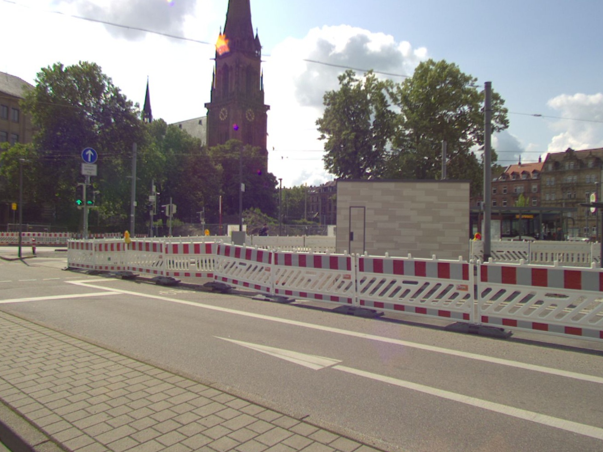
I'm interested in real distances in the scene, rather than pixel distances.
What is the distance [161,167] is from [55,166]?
12.4m

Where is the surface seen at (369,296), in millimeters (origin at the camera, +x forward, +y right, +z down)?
(11752, 1720, 1720)

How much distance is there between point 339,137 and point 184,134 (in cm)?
2443

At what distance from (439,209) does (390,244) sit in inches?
65.1

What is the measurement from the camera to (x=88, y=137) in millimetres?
49717

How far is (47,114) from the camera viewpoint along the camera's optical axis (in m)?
48.7

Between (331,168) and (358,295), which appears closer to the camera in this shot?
(358,295)

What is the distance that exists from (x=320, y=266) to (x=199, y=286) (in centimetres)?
522

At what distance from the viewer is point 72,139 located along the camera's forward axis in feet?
159

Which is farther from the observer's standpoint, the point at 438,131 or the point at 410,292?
the point at 438,131

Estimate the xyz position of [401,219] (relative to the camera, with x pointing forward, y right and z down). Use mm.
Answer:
(13069, 2814, -180)

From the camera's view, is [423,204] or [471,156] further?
[471,156]

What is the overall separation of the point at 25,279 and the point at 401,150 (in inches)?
1774

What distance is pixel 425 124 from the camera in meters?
50.0

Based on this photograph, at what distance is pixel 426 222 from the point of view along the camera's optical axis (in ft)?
42.6

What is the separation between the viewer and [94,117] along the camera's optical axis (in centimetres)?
5128

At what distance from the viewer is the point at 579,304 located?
11.3m

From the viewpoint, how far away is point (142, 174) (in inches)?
2141

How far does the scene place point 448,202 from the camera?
1295cm

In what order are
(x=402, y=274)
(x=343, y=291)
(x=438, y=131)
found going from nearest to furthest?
(x=402, y=274), (x=343, y=291), (x=438, y=131)

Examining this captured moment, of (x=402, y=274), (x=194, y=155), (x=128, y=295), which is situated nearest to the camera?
(x=402, y=274)

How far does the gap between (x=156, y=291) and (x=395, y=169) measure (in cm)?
4489

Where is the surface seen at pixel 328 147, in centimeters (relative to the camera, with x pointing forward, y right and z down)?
(5527, 329, -911)
